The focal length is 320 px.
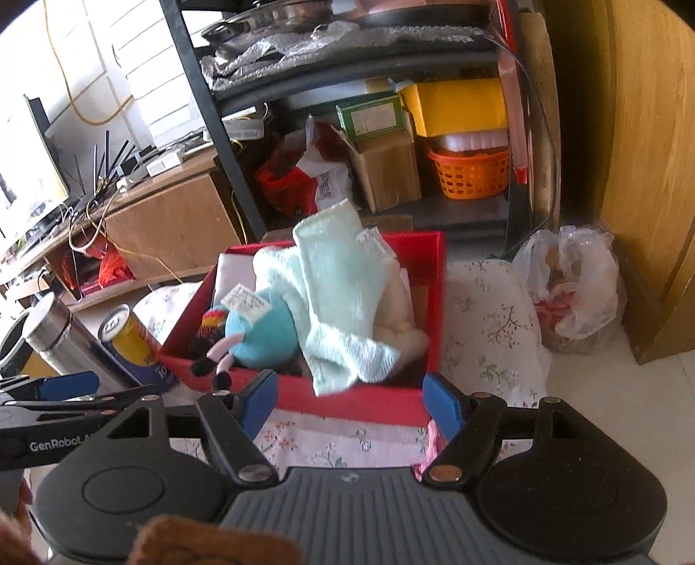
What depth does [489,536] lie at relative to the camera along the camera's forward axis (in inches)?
1.52

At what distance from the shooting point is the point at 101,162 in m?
0.815

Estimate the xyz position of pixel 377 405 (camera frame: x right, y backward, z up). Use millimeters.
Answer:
(21, -238, -79)

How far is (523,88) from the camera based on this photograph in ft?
1.264

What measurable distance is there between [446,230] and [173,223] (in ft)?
2.054

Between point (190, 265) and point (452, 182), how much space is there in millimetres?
670

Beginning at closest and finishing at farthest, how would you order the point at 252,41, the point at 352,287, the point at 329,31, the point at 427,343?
the point at 352,287, the point at 427,343, the point at 329,31, the point at 252,41

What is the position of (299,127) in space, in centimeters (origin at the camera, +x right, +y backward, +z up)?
(-14.2, -79.9, 48.2)

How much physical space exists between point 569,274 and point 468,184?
0.997 feet

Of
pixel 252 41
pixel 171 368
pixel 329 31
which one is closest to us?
pixel 171 368

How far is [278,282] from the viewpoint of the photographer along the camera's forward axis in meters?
0.272

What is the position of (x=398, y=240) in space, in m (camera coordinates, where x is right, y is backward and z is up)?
(0.051, -0.340, 0.066)

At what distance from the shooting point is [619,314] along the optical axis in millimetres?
484

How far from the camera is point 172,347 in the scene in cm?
31.8

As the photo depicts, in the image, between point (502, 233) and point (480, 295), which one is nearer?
point (480, 295)

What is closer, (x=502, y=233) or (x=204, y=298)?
(x=204, y=298)

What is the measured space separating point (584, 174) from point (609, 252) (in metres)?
0.328

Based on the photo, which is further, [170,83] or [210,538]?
[170,83]

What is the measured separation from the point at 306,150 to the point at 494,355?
56.9 cm

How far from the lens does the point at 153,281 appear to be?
816 millimetres

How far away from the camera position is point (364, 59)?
41.8 cm

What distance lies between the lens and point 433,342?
0.770ft

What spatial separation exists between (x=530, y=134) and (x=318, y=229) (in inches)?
18.63
